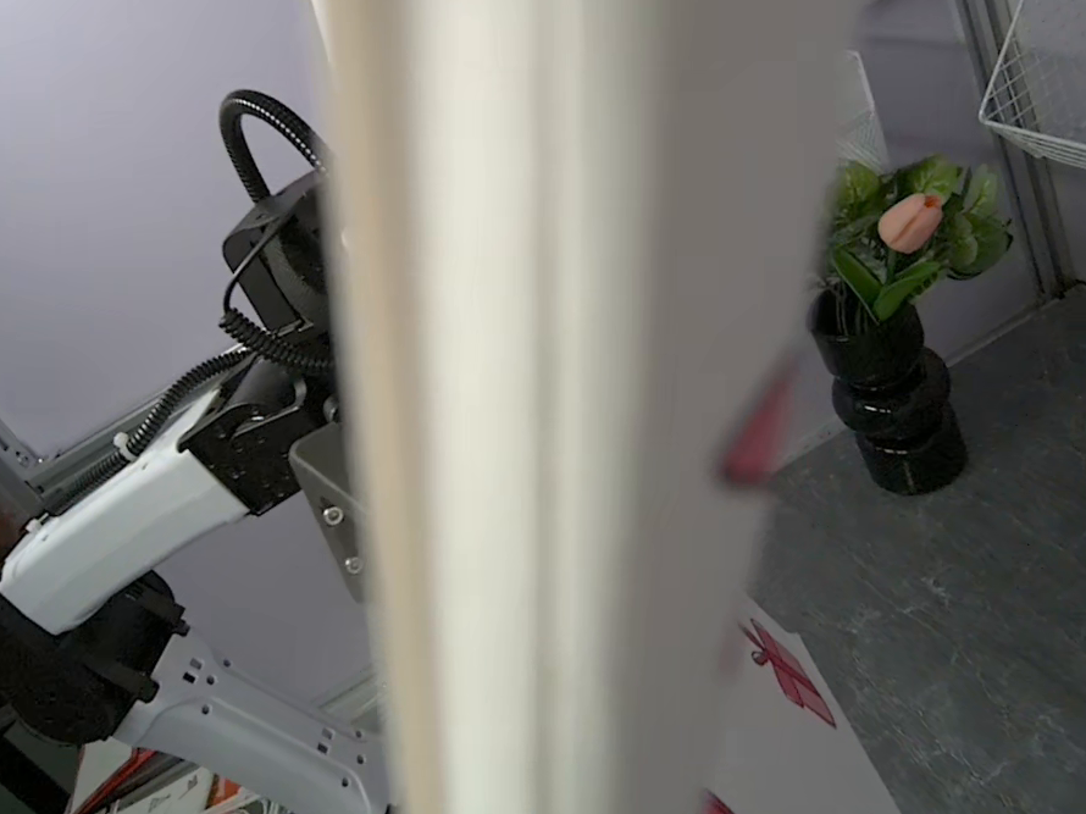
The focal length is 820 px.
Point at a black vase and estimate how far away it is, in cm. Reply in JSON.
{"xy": [893, 382], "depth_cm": 71.9}
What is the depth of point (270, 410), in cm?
37.0
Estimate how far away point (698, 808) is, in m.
0.056
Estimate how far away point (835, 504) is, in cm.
80.0
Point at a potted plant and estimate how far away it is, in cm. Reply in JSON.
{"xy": [918, 225], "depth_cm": 59.7}
